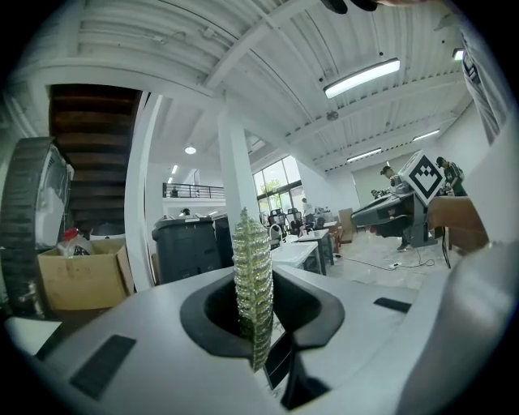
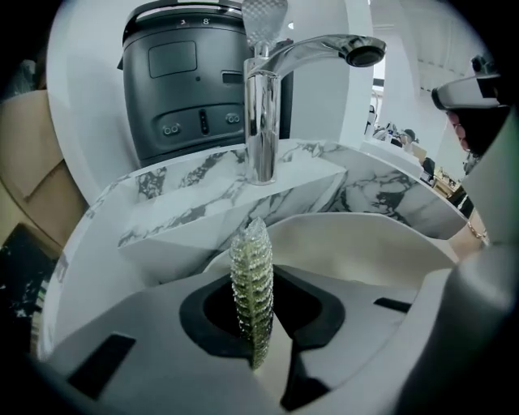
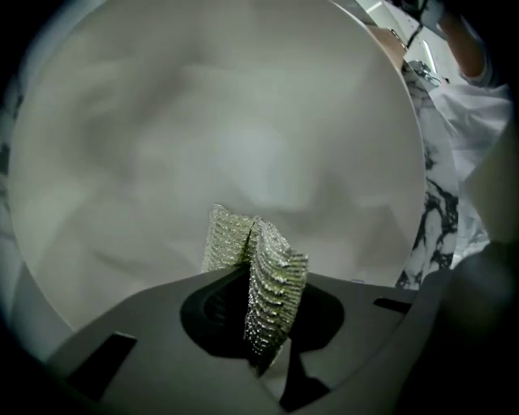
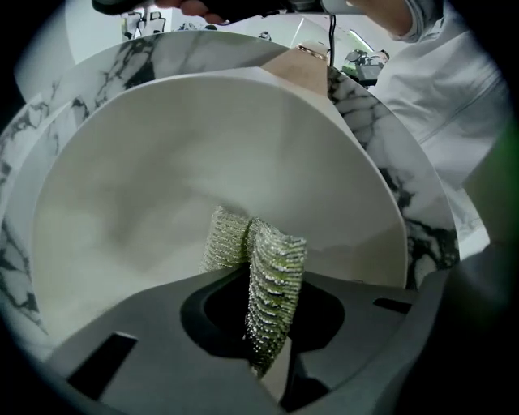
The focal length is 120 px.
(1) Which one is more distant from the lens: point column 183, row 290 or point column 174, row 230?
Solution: Point column 174, row 230.
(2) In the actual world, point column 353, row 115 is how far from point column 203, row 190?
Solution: 0.5 feet.
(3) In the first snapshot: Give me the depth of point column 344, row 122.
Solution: 7.2 feet.
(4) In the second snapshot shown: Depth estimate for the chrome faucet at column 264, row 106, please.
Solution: 0.4 feet.
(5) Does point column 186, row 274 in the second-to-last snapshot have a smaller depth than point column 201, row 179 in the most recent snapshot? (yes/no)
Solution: No.
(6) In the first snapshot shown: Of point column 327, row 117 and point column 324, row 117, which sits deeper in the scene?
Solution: Point column 324, row 117.
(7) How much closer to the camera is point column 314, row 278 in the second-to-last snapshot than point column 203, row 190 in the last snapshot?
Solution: 0.1 feet.
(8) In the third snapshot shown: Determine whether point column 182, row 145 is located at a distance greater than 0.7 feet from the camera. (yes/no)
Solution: No.
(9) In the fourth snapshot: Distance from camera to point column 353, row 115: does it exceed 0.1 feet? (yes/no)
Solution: Yes.
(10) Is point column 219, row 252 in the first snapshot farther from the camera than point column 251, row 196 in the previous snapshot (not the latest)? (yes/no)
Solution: Yes.
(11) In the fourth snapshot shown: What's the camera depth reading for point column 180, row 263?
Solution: 0.3 feet.
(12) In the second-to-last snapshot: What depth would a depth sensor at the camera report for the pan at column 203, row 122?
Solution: 0.3 feet.
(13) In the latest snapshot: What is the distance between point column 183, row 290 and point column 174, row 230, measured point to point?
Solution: 0.2 feet.
